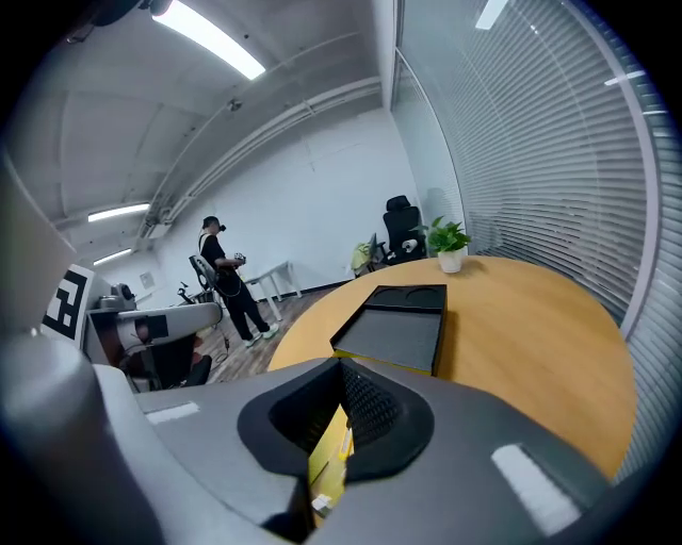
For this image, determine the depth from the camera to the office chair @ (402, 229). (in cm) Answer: Roughly 211.5 cm
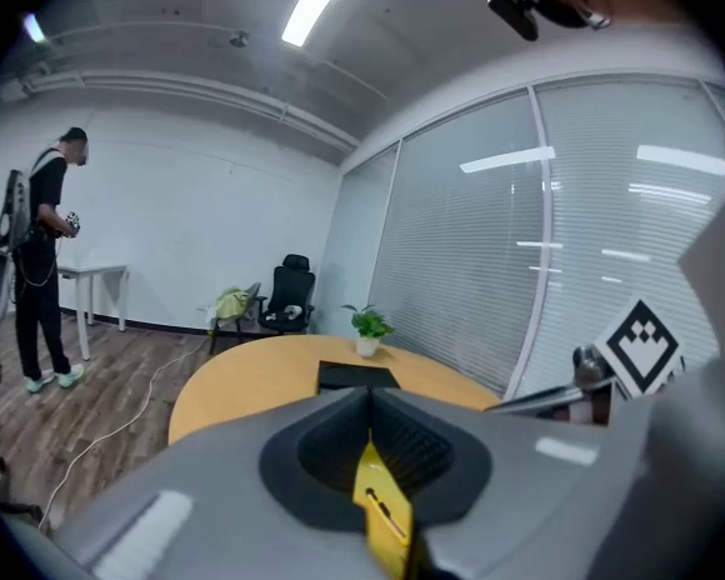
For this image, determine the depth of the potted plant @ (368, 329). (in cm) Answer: Roughly 77.6 cm
